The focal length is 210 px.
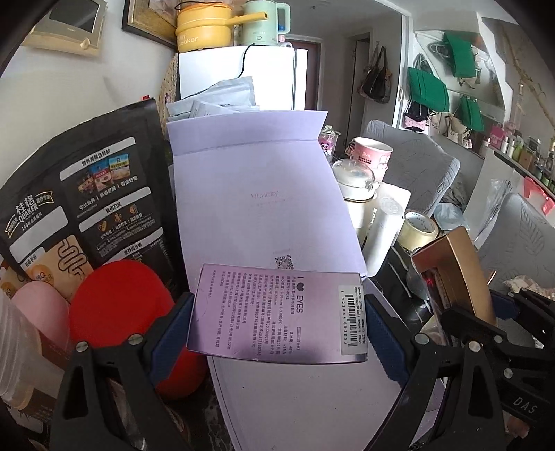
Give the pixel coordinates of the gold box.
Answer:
[461,274]

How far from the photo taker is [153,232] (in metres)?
0.201

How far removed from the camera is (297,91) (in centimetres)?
73.0

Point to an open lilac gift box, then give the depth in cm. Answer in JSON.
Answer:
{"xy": [305, 399], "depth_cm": 19.0}

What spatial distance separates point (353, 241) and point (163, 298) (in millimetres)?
238

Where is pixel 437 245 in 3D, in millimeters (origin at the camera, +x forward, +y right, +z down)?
(113, 108, 7)

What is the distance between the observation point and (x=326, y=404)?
183mm

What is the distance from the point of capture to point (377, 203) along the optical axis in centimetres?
31.4

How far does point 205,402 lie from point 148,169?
266 millimetres

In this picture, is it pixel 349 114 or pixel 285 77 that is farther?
pixel 349 114

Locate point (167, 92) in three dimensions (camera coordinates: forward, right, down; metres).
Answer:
(0.353, -0.244, -0.319)

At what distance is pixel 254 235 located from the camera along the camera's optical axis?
248 millimetres

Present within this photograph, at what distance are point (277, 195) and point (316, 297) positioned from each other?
0.186 m

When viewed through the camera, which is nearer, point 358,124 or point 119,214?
point 119,214

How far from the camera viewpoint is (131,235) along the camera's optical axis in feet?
0.606

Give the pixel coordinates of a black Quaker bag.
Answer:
(80,208)

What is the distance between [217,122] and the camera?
0.238 meters

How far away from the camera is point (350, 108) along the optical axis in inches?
95.90

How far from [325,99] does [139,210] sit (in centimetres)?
355.8

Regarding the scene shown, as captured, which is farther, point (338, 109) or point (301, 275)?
point (338, 109)
